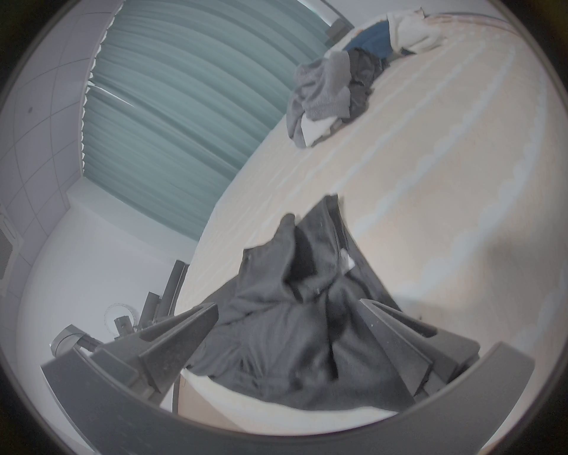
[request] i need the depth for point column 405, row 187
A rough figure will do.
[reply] 12 centimeters
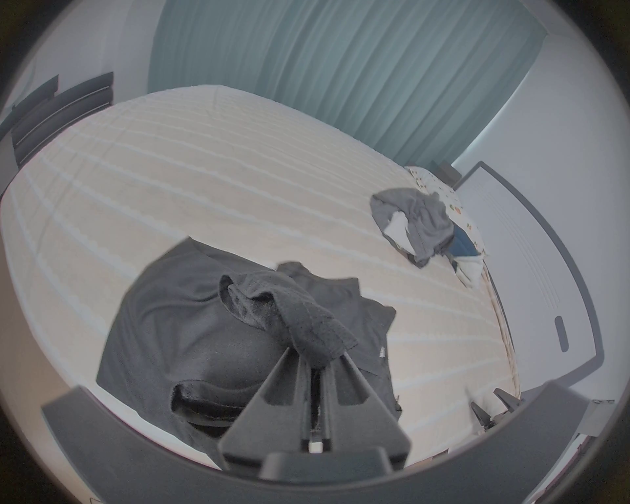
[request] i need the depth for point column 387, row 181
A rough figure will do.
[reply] 69 centimeters
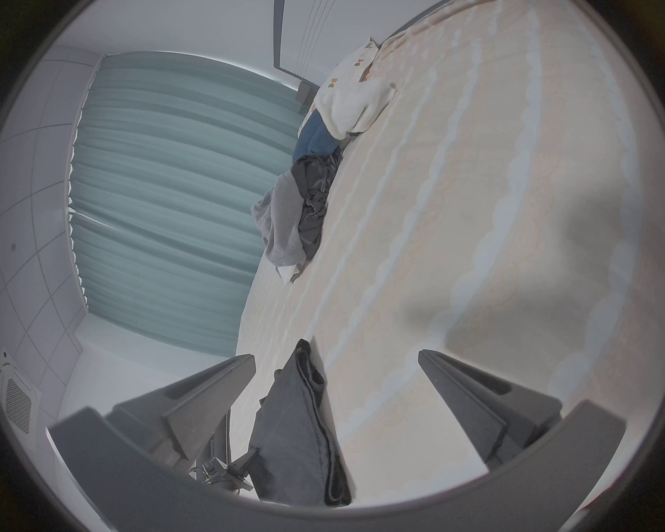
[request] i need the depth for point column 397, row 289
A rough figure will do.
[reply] 15 centimeters
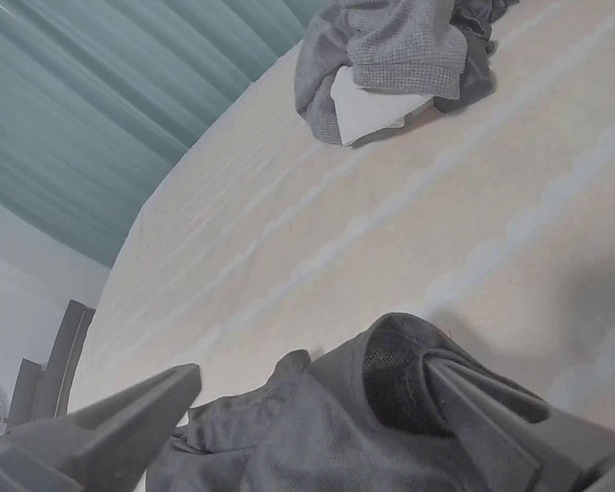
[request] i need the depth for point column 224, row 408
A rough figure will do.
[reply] 17 centimeters
